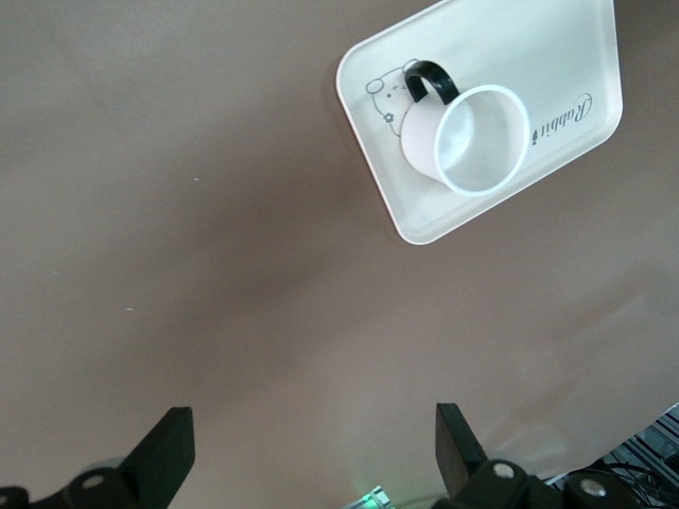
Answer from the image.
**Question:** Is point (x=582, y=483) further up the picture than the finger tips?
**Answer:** no

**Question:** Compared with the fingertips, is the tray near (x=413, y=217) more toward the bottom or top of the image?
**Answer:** top

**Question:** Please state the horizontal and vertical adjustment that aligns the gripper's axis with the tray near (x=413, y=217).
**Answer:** right by 8.8 cm, then up by 8.2 cm

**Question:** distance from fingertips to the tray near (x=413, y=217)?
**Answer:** 32.6 cm

